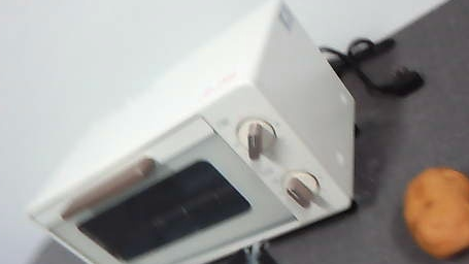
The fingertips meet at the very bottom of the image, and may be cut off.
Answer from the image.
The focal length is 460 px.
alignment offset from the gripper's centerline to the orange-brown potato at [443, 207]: 14.9cm to the right, 8.9cm down
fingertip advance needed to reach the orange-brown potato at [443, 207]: 21.7cm
